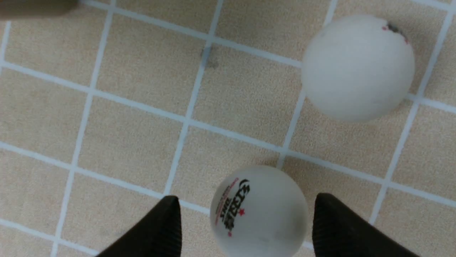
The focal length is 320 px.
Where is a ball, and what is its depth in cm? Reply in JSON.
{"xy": [358, 70], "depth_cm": 10.8}
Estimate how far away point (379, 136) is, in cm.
14.7
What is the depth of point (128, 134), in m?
0.157
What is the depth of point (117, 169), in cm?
15.9
